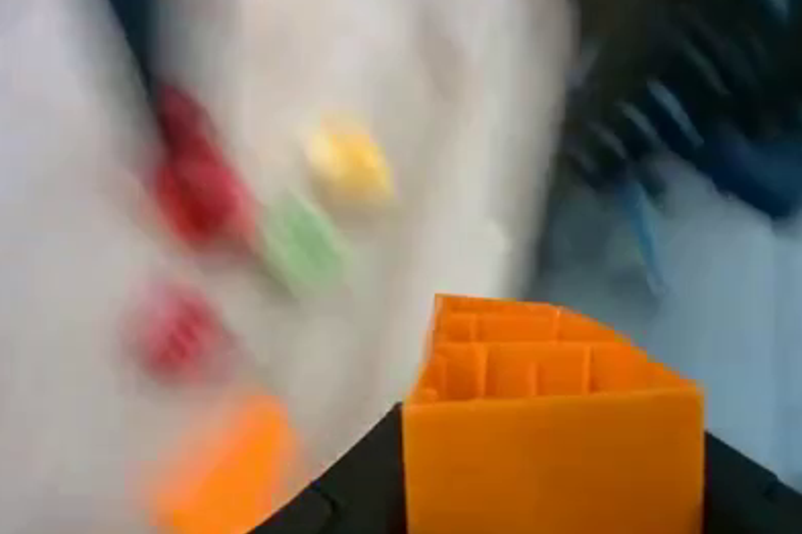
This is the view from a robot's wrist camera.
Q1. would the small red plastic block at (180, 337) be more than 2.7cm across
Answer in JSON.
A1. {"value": true}

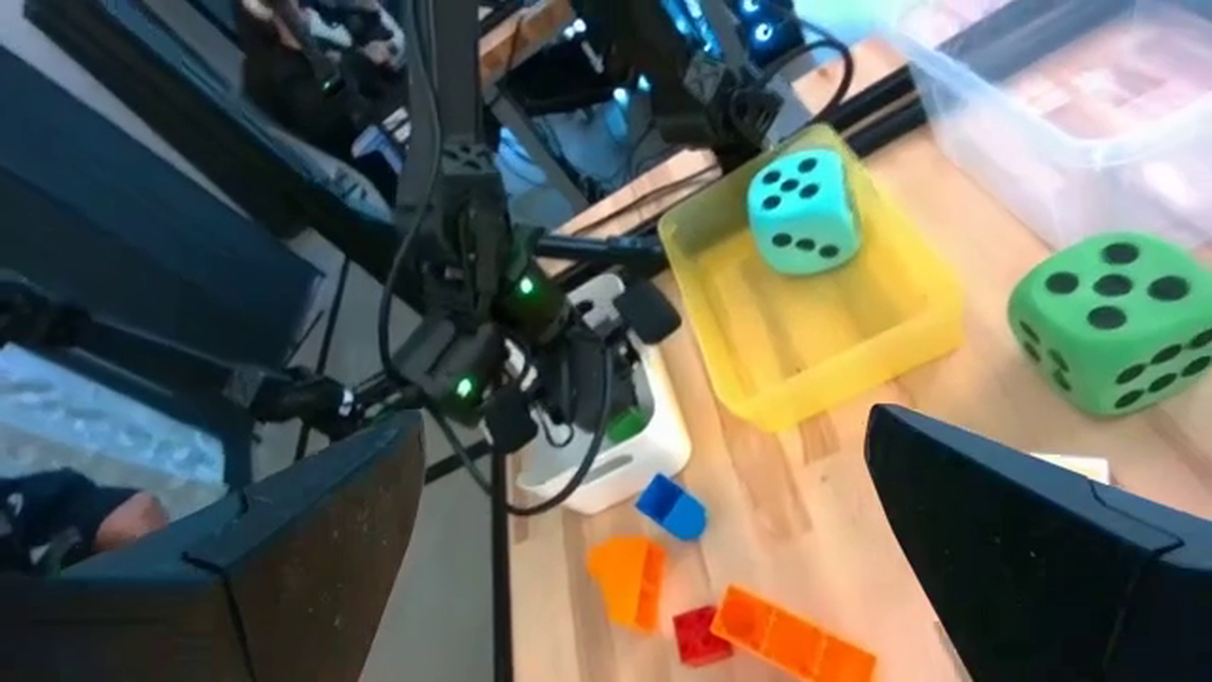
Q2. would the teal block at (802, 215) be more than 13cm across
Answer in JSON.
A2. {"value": false}

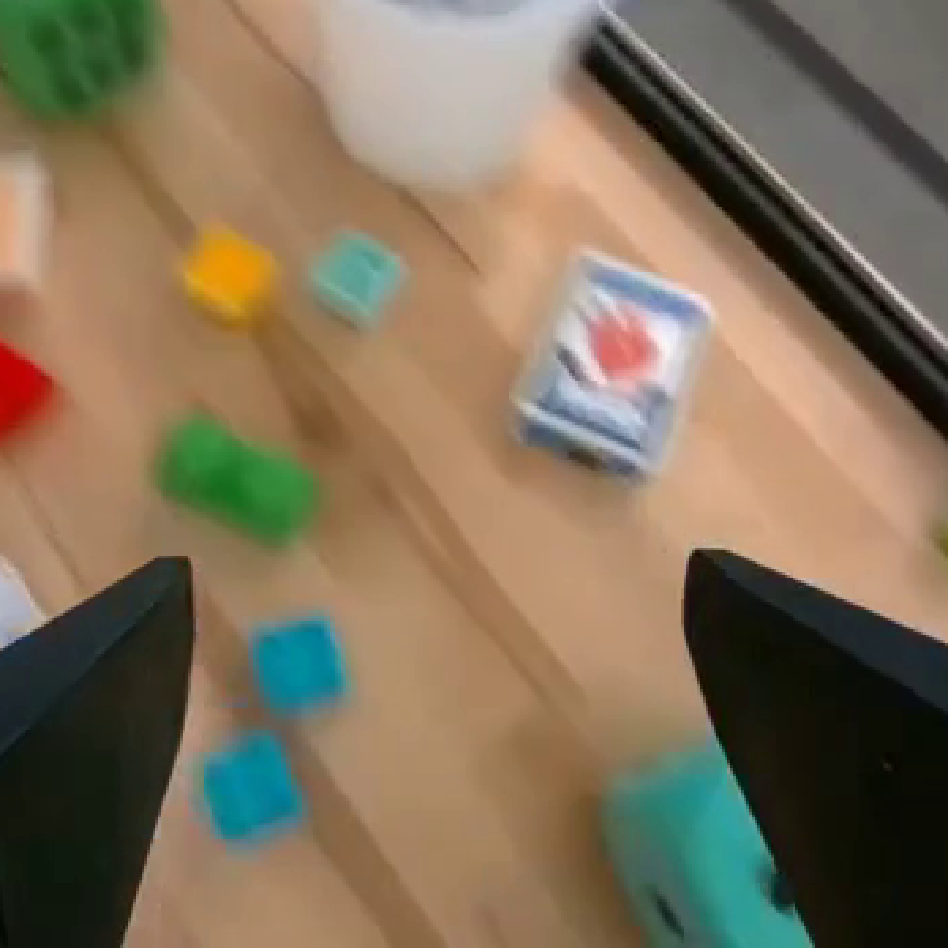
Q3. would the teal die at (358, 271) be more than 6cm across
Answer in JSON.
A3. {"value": false}

